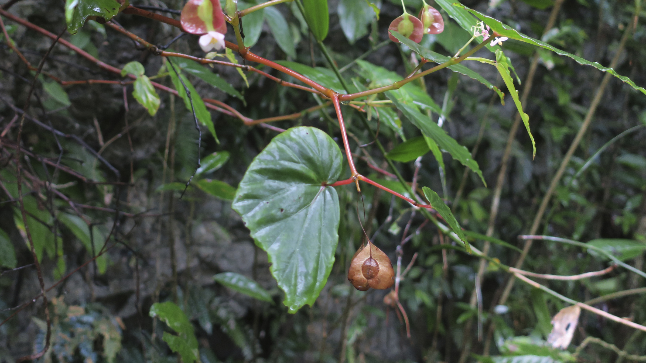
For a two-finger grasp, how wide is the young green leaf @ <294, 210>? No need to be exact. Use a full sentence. The estimated width of the young green leaf @ <294, 210> is 0.05 metres.
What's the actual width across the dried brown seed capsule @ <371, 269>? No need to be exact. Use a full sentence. The width across the dried brown seed capsule @ <371, 269> works out to 0.02 metres.
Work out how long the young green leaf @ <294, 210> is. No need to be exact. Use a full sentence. The physical length of the young green leaf @ <294, 210> comes to roughly 0.09 metres.
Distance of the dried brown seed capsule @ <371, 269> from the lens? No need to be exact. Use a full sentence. The dried brown seed capsule @ <371, 269> appears at a camera distance of 0.23 metres.
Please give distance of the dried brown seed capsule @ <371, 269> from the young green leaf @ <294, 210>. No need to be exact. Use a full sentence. The straight-line distance between the dried brown seed capsule @ <371, 269> and the young green leaf @ <294, 210> is 0.05 metres.
